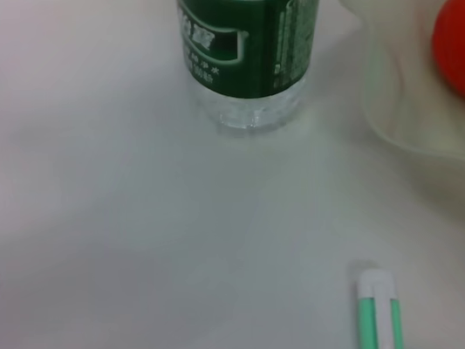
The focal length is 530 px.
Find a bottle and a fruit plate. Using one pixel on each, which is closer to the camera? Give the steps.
Bottle: at (248, 29), depth: about 20.0 cm
Fruit plate: at (461, 149), depth: about 25.4 cm
Comparison: 20.0 < 25.4
Answer: bottle
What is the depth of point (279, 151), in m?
0.25
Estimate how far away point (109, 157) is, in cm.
24.9
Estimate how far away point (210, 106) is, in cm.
24.7
